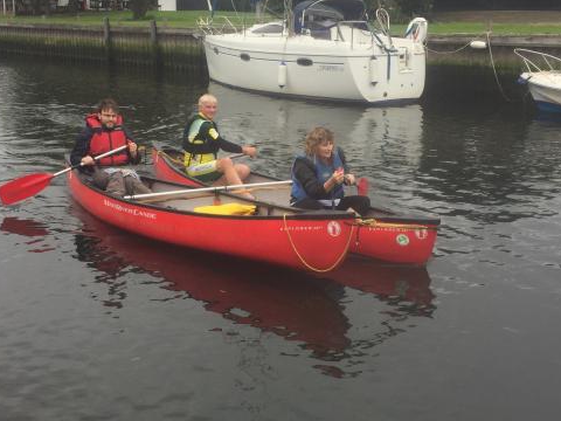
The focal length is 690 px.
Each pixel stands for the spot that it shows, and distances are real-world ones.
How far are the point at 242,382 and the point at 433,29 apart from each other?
2509cm

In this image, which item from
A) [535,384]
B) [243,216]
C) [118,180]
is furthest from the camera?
[118,180]

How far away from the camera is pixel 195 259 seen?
1014 centimetres

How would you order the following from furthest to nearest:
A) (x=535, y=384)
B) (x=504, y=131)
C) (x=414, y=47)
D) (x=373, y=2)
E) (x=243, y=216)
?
1. (x=373, y=2)
2. (x=414, y=47)
3. (x=504, y=131)
4. (x=243, y=216)
5. (x=535, y=384)

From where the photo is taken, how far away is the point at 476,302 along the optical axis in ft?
28.6

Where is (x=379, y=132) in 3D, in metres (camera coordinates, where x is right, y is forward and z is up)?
(2.76, 19.34, 2.18)

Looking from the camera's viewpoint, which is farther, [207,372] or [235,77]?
[235,77]

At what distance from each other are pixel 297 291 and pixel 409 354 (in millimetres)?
2042

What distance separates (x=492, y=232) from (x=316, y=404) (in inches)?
226

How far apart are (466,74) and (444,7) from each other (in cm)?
1293

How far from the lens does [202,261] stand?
10.1 metres

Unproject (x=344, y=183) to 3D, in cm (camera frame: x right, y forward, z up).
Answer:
(84, 913, 36)

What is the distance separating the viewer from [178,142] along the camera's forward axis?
60.7 ft

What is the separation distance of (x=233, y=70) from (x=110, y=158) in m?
15.7

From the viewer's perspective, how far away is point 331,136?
925 centimetres

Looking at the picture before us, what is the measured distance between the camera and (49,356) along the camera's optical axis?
736 centimetres

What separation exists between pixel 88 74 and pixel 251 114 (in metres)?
14.4

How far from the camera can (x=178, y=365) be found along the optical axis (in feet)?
23.6

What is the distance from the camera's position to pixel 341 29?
22.9 metres

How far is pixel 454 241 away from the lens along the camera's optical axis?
10791 mm

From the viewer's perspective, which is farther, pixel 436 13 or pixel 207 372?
pixel 436 13

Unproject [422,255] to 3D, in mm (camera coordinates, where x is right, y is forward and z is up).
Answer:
(1908, 9351, -602)

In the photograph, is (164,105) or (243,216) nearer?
(243,216)
